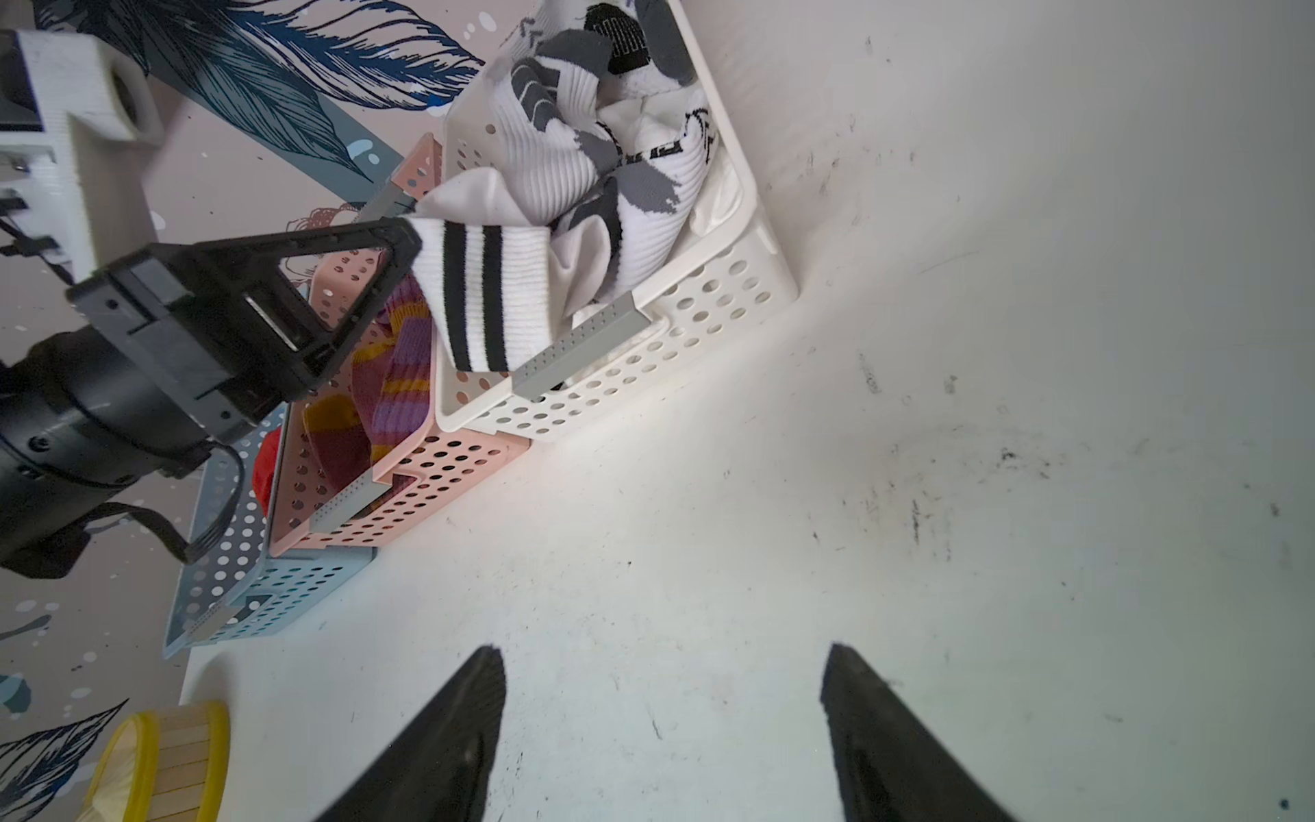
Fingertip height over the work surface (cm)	13.2
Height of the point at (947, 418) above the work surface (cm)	0.0
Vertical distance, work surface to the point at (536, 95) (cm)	8.7
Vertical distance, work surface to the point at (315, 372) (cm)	15.0
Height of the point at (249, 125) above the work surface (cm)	16.8
